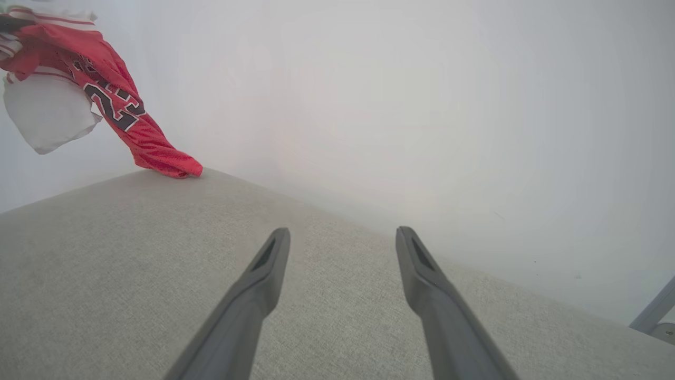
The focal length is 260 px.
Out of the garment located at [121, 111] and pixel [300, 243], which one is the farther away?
the garment located at [121, 111]

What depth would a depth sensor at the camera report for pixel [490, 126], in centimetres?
40.7 centimeters

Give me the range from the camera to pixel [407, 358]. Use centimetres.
22.9 centimeters

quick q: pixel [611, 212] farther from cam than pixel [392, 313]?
yes

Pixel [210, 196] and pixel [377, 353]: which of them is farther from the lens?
pixel [210, 196]

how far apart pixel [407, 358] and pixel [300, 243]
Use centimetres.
18.8 centimeters

